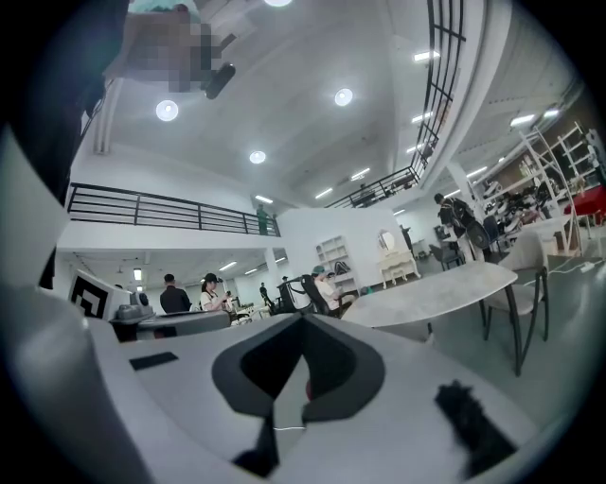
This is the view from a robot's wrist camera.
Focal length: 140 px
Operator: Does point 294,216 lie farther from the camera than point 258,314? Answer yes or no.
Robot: Yes
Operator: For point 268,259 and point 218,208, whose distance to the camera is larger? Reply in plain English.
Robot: Comparing how far point 268,259 and point 218,208 are from the camera, the farther is point 268,259.
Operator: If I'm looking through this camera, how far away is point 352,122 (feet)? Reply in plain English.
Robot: The depth of point 352,122 is 13.2 ft.
